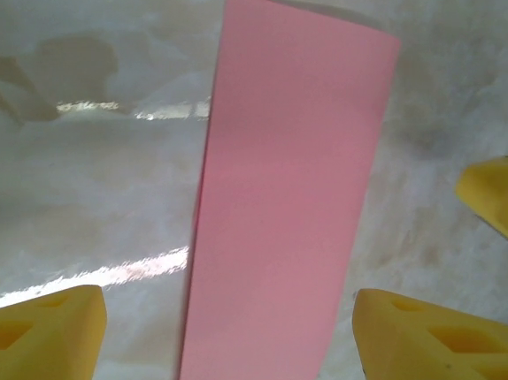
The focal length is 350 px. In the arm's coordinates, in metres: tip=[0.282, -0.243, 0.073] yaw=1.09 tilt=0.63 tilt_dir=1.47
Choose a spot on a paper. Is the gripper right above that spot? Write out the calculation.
Paper: pixel (304, 76)
Spot straight below the gripper: (148, 234)
Error right in the picture ≈ 0.079 m
Error up in the picture ≈ 0.064 m
Picture right, in the arm's axes = (cos(yaw), sin(yaw)) = (cos(1.09), sin(1.09)) = (0.462, 0.887)
Picture up, in the arm's axes = (-sin(yaw), cos(yaw)) = (-0.887, 0.462)
Move = error right · picture right + error up · picture up = 0.079 · (0.462, 0.887) + 0.064 · (-0.887, 0.462) = (-0.020, 0.100) m
Goal = tip + move = (0.282, -0.243) + (-0.020, 0.100) = (0.262, -0.143) m
Length of the move = √((-0.020)² + 0.100²) = 0.102 m
Lined up (within 0.02 m)? 0.102 ≥ 0.02, so no
